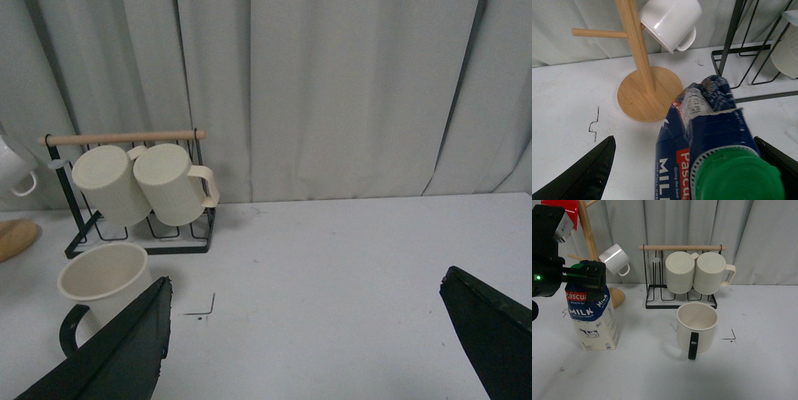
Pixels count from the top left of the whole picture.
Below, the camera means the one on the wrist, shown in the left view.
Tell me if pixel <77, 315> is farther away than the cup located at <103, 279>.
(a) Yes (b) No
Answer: (b)
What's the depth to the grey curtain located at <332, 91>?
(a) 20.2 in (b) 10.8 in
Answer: (a)
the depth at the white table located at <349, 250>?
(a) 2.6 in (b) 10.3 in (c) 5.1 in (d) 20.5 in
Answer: (d)
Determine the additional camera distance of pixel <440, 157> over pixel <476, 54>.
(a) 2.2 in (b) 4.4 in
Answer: (b)
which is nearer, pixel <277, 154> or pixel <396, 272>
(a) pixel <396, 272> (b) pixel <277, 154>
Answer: (a)
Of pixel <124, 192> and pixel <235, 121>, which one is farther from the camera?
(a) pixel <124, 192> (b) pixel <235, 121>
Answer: (b)
